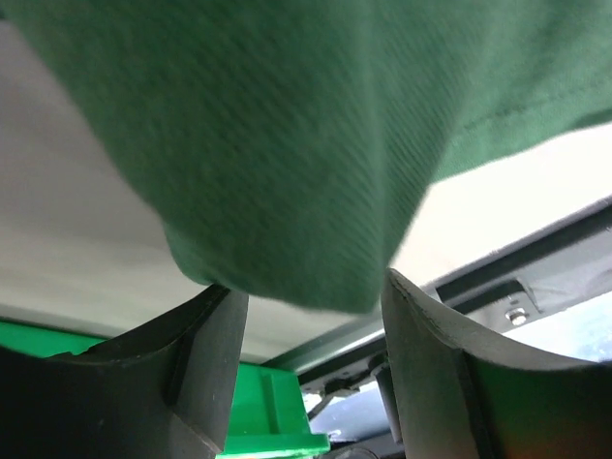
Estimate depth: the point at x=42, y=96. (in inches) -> 3.6 inches
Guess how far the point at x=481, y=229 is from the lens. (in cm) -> 18.9 centimeters
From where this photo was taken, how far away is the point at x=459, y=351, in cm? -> 7.0 centimeters
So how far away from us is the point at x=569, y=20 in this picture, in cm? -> 9.8 centimeters
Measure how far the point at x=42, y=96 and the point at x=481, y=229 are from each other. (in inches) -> 7.3 inches
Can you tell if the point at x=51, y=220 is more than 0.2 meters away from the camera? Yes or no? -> No
